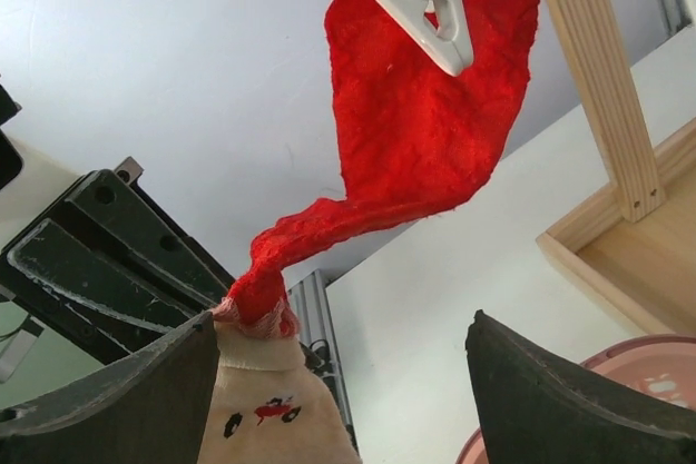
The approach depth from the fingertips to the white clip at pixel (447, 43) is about 5.8 cm.
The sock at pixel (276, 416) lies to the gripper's left.
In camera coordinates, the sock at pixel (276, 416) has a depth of 18.0 cm.
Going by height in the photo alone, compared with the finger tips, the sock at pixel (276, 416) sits lower.
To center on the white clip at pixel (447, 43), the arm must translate right.
